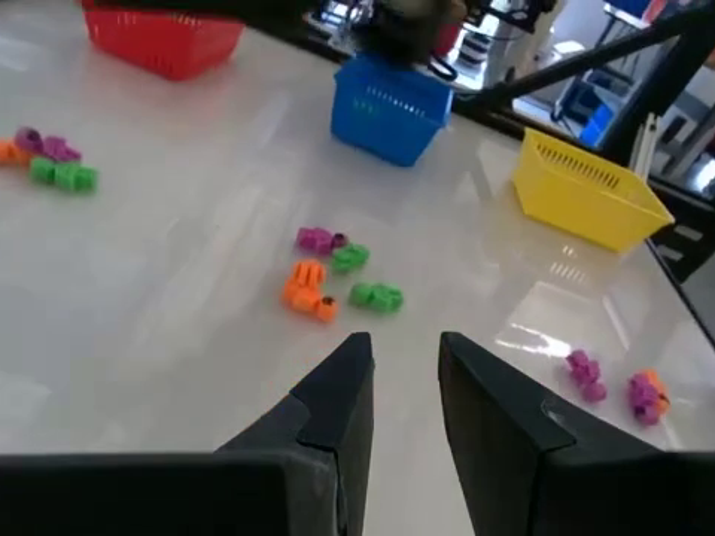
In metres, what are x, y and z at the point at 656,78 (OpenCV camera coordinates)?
(0.408, -0.260, 0.653)

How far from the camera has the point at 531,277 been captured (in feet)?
1.370

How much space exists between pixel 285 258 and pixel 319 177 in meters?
0.127

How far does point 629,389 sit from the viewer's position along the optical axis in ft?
1.094

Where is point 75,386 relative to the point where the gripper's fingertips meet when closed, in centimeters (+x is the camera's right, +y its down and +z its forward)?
(-12.5, 2.8, 8.5)

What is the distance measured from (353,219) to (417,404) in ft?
0.574

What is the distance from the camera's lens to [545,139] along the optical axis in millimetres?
566

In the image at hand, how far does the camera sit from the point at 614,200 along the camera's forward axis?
0.478 m

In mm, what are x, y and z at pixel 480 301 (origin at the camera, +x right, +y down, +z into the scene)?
(92, 25, 361)

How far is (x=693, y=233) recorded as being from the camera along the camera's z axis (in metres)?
0.757

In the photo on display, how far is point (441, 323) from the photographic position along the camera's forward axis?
1.063 feet

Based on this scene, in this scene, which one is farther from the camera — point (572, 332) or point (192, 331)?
point (572, 332)

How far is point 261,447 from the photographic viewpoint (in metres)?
0.060

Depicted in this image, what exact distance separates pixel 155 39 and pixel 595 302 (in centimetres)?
45.9

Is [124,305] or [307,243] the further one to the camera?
[307,243]

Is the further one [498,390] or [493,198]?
[493,198]

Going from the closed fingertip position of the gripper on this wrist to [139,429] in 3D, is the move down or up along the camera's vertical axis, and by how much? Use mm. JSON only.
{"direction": "down", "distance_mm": 44}

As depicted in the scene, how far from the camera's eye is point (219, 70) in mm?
523

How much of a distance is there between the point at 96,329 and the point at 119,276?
40mm

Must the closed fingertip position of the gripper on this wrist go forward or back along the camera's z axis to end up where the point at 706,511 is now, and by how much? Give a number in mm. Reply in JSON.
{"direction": "back", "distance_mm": 73}

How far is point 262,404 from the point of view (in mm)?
221

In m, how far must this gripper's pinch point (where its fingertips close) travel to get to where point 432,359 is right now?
0.189

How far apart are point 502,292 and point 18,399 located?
31.9cm

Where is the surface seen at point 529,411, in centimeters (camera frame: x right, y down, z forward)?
(2.5, 2.1, 6.9)

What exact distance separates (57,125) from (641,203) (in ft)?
1.861

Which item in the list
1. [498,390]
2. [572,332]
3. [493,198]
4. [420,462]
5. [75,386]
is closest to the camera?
[498,390]

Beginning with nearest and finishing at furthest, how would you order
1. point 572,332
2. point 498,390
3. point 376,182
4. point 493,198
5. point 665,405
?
point 498,390 → point 665,405 → point 572,332 → point 376,182 → point 493,198
